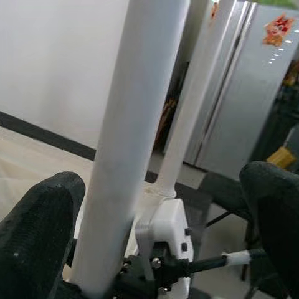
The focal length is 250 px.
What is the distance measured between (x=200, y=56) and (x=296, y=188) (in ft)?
1.591

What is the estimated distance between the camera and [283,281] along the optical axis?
7.1 centimetres

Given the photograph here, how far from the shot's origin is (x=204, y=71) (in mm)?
513

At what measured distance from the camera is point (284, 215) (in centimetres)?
7.2

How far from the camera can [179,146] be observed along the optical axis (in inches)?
22.37

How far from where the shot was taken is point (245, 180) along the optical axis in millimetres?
95

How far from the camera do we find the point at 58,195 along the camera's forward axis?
0.077 metres

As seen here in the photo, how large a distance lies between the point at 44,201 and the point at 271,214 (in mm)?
68

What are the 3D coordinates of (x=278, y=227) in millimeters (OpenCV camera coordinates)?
(38, 23, 75)

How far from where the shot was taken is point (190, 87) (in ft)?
1.736

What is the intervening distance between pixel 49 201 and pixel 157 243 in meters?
0.146

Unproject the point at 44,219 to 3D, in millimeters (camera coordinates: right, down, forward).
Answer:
(-28, 19, 67)

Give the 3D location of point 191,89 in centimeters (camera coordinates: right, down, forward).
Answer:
(8.7, -12.4, 52.8)

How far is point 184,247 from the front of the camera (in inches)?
8.46

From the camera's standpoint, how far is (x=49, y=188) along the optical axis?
0.078 metres

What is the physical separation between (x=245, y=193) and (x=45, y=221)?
7.0 centimetres
